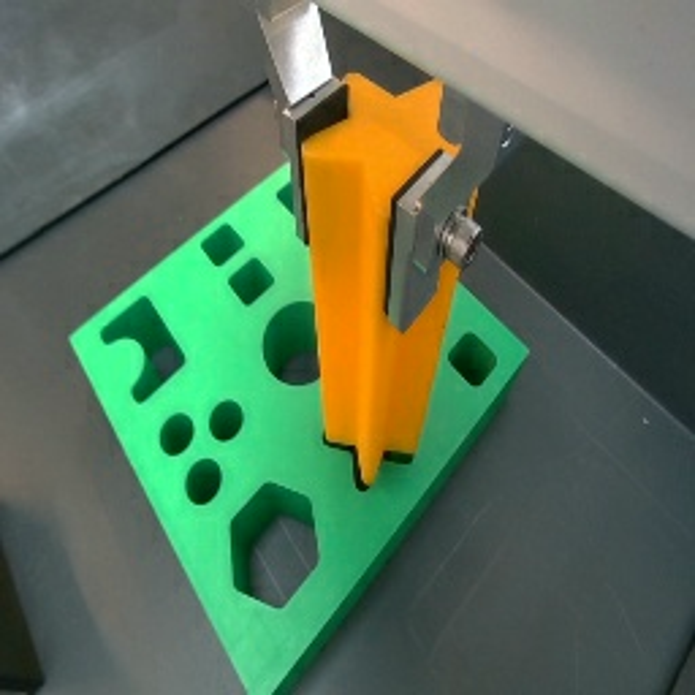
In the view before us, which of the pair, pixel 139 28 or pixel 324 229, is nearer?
pixel 324 229

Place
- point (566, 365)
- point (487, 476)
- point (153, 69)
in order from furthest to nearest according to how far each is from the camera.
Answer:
1. point (153, 69)
2. point (566, 365)
3. point (487, 476)

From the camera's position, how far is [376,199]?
0.390ft

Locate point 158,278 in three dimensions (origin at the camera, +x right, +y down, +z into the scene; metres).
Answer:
(-0.136, -0.039, 0.318)

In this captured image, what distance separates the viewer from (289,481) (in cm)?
25.0

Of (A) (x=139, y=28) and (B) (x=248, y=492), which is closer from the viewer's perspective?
(B) (x=248, y=492)

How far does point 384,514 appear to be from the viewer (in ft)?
0.791

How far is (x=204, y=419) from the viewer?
26.9cm

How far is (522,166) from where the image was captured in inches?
13.23

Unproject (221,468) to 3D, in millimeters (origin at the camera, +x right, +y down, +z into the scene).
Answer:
(-71, 55, 255)

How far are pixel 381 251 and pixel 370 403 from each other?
0.205 feet

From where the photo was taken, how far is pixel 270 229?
0.337 meters

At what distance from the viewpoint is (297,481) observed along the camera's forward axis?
25.0 cm

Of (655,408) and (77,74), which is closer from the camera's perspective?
(655,408)

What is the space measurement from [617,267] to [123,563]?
382 mm

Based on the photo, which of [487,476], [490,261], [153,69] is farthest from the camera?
[153,69]

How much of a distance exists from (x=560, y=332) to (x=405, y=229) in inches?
11.30

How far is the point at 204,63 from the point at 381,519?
425mm

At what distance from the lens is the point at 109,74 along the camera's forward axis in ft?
1.414

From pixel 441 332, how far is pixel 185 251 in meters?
0.235

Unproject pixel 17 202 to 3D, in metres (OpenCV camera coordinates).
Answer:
(-0.307, -0.104, 0.400)

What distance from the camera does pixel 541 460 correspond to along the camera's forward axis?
0.304 metres

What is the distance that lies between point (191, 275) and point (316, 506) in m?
0.165
